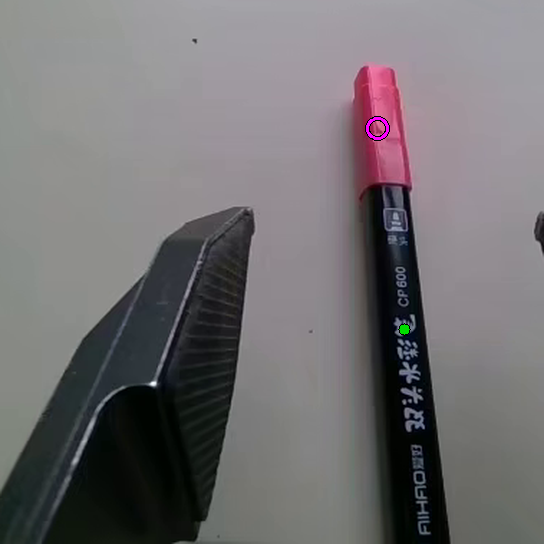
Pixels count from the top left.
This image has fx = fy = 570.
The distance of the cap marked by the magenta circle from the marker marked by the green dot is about 2 inches.
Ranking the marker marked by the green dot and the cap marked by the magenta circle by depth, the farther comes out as the cap.
